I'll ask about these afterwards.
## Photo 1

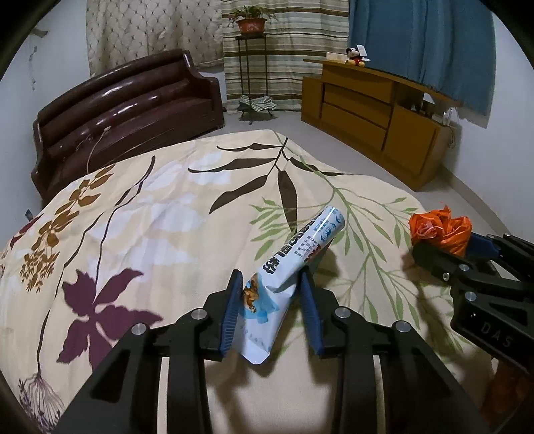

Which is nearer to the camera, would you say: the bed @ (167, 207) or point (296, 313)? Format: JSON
{"answer": "point (296, 313)"}
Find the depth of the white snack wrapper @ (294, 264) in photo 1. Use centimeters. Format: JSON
{"answer_cm": 10.7}
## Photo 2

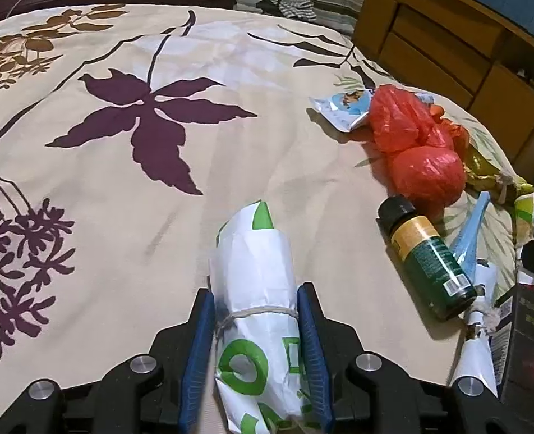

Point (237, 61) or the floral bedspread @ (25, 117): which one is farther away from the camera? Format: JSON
{"answer": "point (237, 61)"}
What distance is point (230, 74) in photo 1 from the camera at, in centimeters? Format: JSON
{"answer_cm": 186.1}
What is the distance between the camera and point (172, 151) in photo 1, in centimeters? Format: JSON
{"answer_cm": 31.3}
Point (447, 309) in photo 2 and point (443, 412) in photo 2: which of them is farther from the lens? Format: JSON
{"answer": "point (447, 309) in photo 2"}
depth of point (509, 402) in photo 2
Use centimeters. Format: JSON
{"answer_cm": 10.1}
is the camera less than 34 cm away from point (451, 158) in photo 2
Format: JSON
{"answer": true}
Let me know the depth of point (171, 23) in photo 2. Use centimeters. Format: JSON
{"answer_cm": 36.0}
